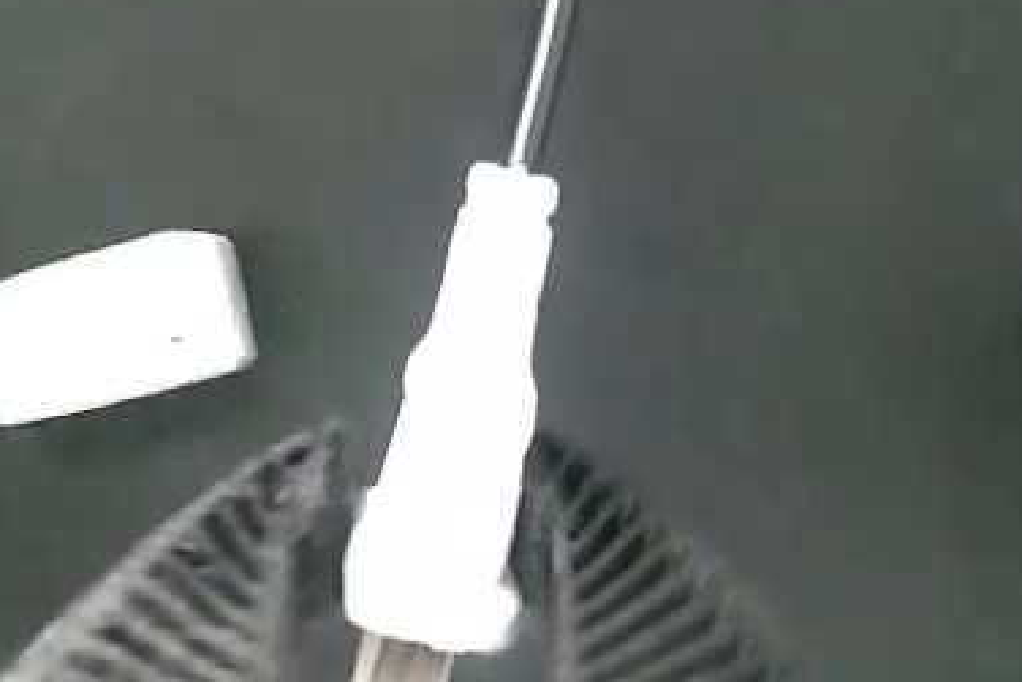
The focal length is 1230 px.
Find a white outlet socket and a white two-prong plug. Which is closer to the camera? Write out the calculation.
White outlet socket: at (101, 327), depth ≈ 24.1 cm
White two-prong plug: at (441, 436), depth ≈ 11.7 cm
Compare the depths: 11.7 < 24.1
Answer: white two-prong plug
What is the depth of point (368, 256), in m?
0.257
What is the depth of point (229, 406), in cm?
25.8
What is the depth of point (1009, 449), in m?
0.249
